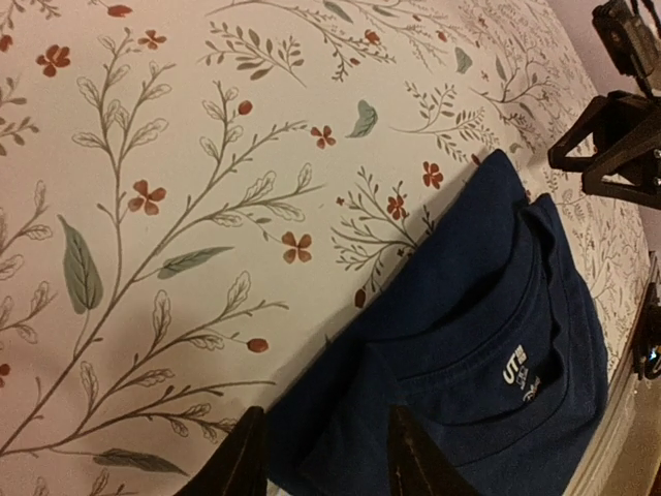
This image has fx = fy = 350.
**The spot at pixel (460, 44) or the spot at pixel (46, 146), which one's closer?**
spot at pixel (46, 146)

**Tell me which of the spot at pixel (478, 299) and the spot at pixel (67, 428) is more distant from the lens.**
spot at pixel (478, 299)

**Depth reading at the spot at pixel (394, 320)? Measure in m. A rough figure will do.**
0.14

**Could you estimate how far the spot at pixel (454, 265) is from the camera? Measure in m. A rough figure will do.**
0.16

